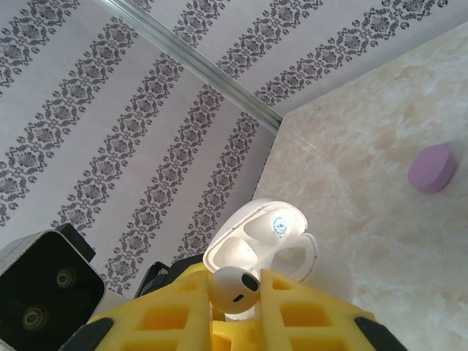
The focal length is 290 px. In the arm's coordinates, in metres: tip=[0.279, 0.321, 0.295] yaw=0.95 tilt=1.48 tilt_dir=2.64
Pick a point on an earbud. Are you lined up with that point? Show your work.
Earbud: at (235, 288)
Going straight down, the gripper lands at: (236, 287)
Gap right in the image ≈ 0.007 m
Gap up in the image ≈ -0.006 m
Image right, in the arm's axes = (cos(yaw), sin(yaw)) = (cos(0.95), sin(0.95)) = (0.582, 0.813)
Image up, in the arm's axes = (-sin(yaw), cos(yaw)) = (-0.813, 0.582)
Move = gap right · image right + gap up · image up = 0.007 · (0.582, 0.813) + (-0.006) · (-0.813, 0.582) = (0.009, 0.002) m
Target = tip + move = (0.279, 0.321) + (0.009, 0.002) = (0.288, 0.323) m
Length of the move = √(0.009² + 0.002²) = 0.009 m
Lined up (within 0.02 m)? 0.009 < 0.02, so yes
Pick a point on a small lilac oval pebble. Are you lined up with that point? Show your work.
Small lilac oval pebble: at (431, 171)
Going straight down, the gripper lands at: (236, 287)
Gap right in the image ≈ 0.060 m
Gap up in the image ≈ 0.230 m
Image right, in the arm's axes = (cos(yaw), sin(yaw)) = (cos(0.95), sin(0.95)) = (0.582, 0.813)
Image up, in the arm's axes = (-sin(yaw), cos(yaw)) = (-0.813, 0.582)
Move = gap right · image right + gap up · image up = 0.060 · (0.582, 0.813) + 0.230 · (-0.813, 0.582) = (-0.152, 0.183) m
Target = tip + move = (0.279, 0.321) + (-0.152, 0.183) = (0.127, 0.504) m
Length of the move = √((-0.152)² + 0.183²) = 0.238 m
Lined up (within 0.02 m)? 0.238 ≥ 0.02, so no
